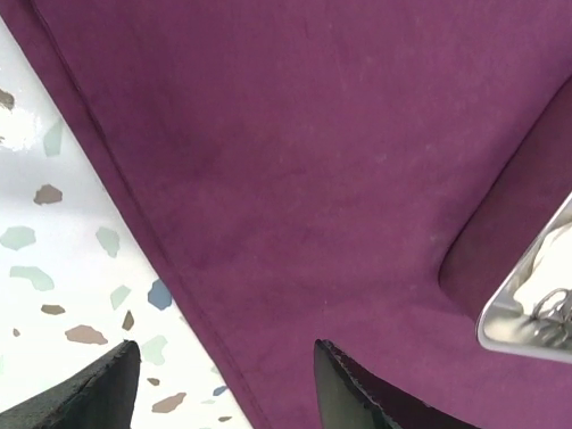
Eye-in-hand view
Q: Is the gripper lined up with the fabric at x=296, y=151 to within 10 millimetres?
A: No
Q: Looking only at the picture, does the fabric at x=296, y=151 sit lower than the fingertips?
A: No
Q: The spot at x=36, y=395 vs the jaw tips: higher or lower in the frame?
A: Lower
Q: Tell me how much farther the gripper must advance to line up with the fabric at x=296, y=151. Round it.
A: 9 centimetres
